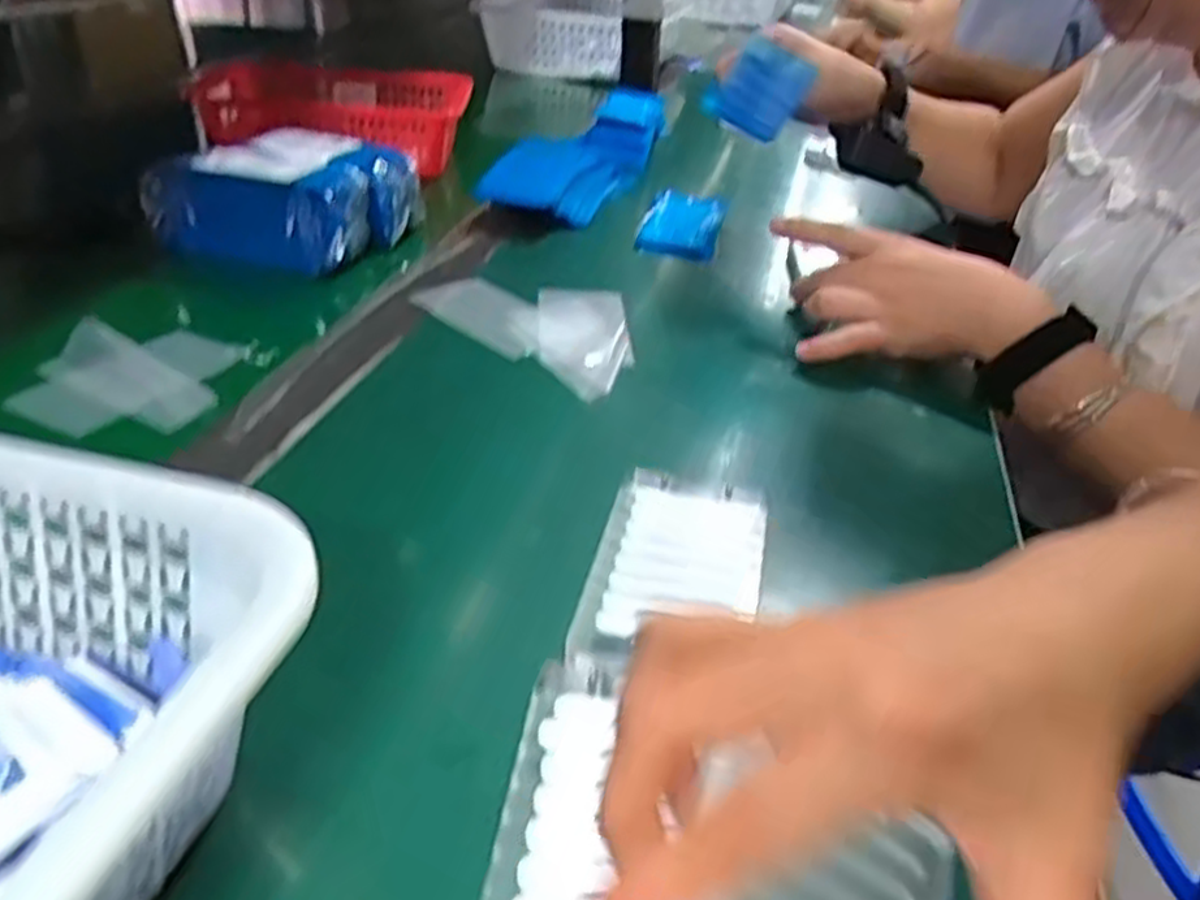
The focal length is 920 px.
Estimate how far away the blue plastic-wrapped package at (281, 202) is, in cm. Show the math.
Edge pixels: (142, 175), (413, 223)
Actual size ≈ 19.5 cm
Size in pixels = √((413 − 142)² + (223 − 175)²) = 275 px
Depth = focal length × actual size ÷ size in pixels = 920 × 19.5 ÷ 275 = 65.2 cm
